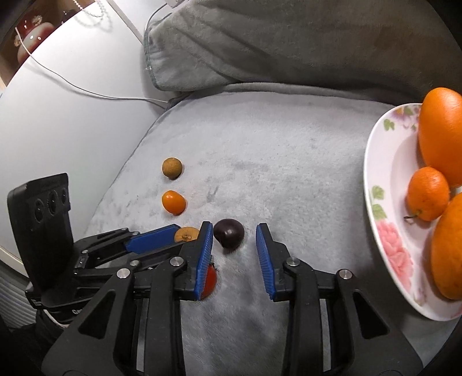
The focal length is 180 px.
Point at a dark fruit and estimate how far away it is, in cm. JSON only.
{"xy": [228, 231], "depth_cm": 13.2}
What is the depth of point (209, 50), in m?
0.23
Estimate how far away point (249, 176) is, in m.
0.17
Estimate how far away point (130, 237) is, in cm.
15.2
